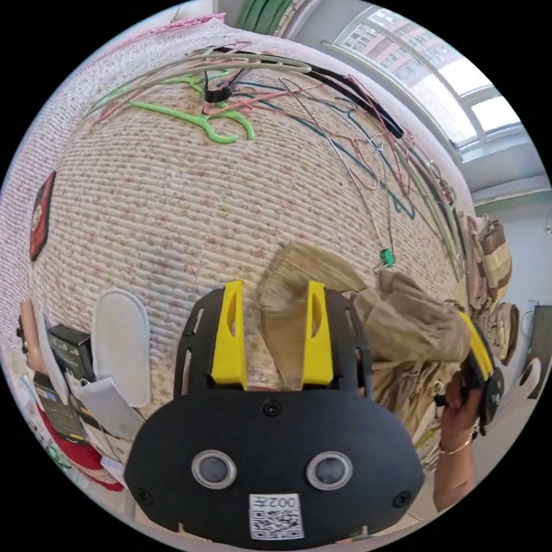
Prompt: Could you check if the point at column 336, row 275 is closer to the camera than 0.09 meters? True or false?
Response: false

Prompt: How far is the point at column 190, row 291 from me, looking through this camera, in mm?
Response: The depth is 149 millimeters.

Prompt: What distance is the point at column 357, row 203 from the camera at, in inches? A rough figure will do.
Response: 8 inches.

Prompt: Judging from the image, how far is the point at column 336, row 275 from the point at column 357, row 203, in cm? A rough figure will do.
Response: It comes to 12 centimeters.

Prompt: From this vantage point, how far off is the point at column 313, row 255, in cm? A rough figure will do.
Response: That's 18 centimeters.

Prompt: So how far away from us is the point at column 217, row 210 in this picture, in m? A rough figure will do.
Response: It's roughly 0.15 meters from the lens.

